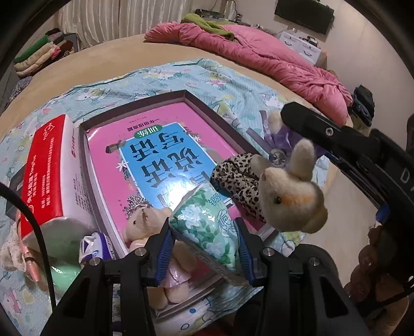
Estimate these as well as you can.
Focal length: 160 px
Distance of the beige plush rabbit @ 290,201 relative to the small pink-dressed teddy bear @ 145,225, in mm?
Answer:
Roughly 119 mm.
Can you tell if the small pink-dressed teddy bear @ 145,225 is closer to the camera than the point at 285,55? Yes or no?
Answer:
Yes
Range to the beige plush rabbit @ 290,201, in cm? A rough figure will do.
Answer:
The depth is 8 cm.
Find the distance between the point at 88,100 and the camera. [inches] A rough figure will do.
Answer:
The depth is 12 in.
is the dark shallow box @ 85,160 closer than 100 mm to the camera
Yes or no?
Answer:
No
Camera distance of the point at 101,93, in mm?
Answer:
Around 315 mm.
